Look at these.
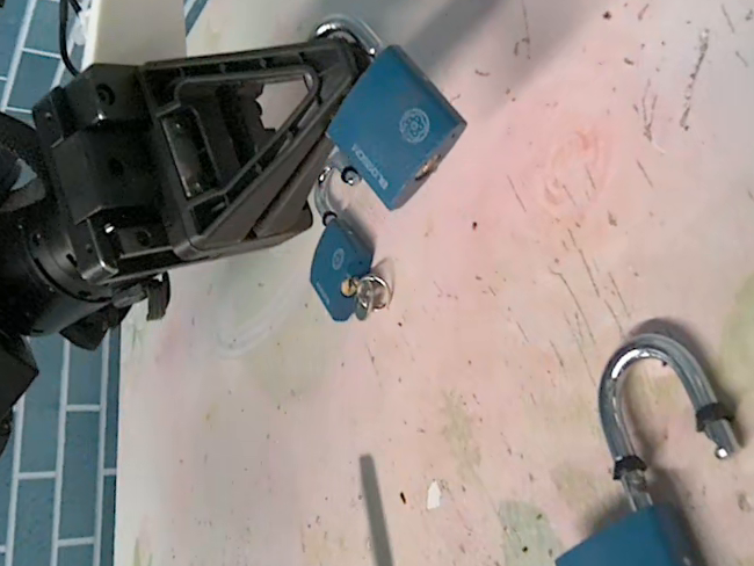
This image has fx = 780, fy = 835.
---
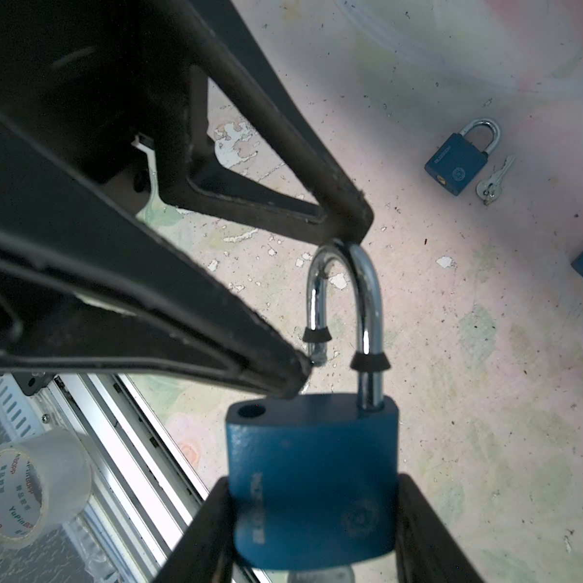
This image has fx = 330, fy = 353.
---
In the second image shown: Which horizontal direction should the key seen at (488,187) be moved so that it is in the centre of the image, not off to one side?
Left

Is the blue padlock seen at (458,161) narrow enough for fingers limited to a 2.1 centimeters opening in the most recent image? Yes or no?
No

